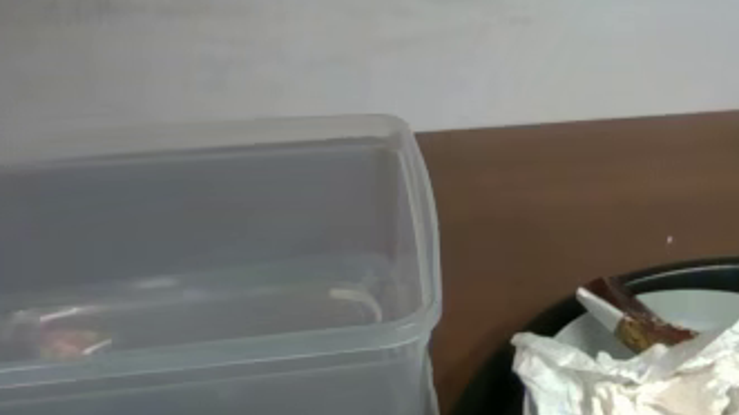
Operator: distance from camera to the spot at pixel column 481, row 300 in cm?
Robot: ~41.8 centimeters
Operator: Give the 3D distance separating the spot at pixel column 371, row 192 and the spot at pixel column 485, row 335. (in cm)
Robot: ~9.9 centimeters
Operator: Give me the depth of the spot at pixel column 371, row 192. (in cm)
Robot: ~39.8 centimeters
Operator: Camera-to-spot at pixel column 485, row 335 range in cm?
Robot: ~38.9 centimeters
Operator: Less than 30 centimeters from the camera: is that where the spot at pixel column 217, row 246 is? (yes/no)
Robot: no
